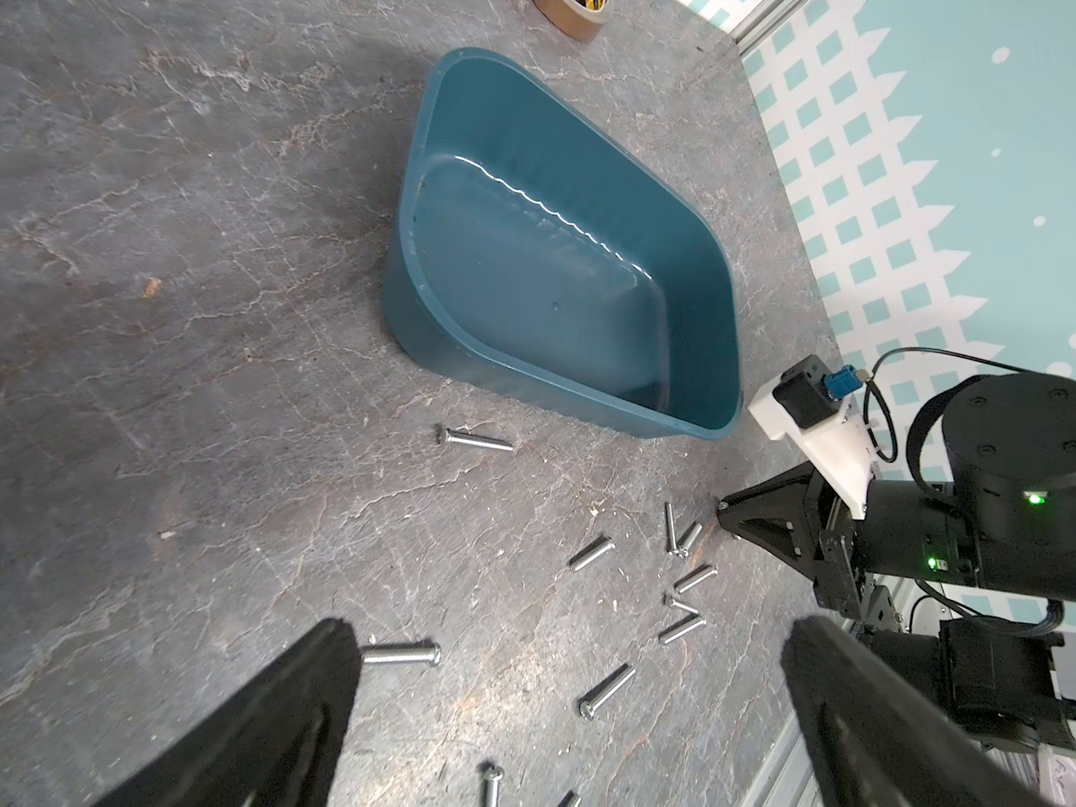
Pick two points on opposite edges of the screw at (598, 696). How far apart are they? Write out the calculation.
Actual size ≈ 4.1 cm
Edge pixels: (582, 715), (627, 664)
Apparent size = √((627 − 582)² + (715 − 664)²) = 68 px
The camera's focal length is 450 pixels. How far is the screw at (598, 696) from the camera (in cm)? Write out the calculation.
Depth = focal length × actual size / apparent size = 450 × 4.1 / 68 = 27.1 cm
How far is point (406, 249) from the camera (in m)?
0.175
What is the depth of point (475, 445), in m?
0.241
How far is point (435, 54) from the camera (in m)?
0.293
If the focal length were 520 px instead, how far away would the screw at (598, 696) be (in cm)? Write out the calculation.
Depth = focal length × actual size / apparent size = 520 × 4.1 / 68 = 31.4 cm
